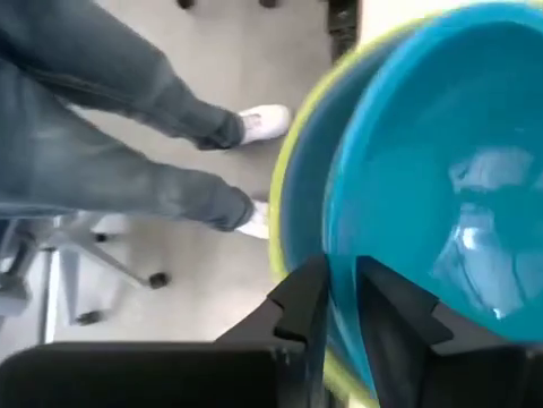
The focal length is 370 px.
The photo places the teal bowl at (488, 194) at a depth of 15 cm.
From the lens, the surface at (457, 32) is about 11 cm away.
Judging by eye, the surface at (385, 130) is 13 cm from the camera.
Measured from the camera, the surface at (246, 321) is 7 cm away.
